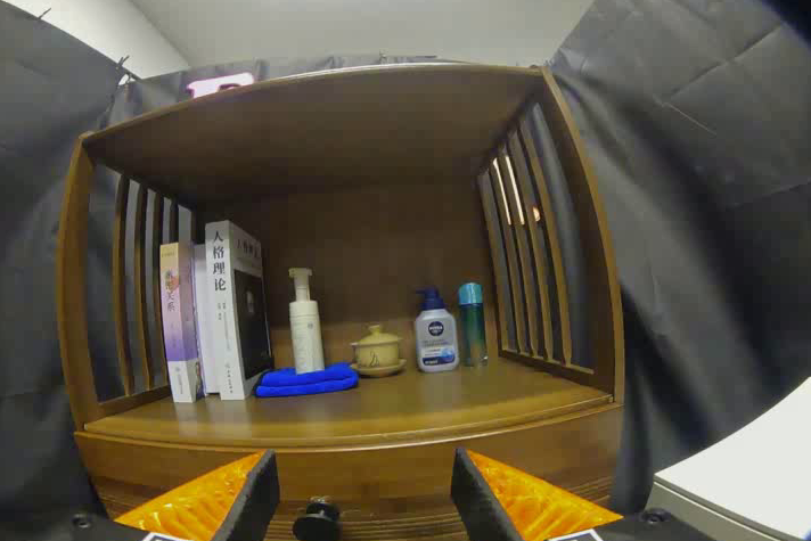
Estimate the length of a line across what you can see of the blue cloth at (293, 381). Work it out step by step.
Actual size ≈ 12.9 cm
Edges: (258, 384), (358, 376)
Size in pixels = sqrt((358 - 258)^2 + (384 - 376)^2) = 100 px
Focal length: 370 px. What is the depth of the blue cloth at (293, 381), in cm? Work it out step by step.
Distance = focal length * actual size / size in pixels = 370 * 12.9 / 100 = 47.7 cm
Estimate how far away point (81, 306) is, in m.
0.308
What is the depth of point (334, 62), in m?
1.267
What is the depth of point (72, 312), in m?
0.293
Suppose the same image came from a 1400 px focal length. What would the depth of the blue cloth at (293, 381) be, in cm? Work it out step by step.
Distance = focal length * actual size / size in pixels = 1400 * 12.9 / 100 = 180.6 cm
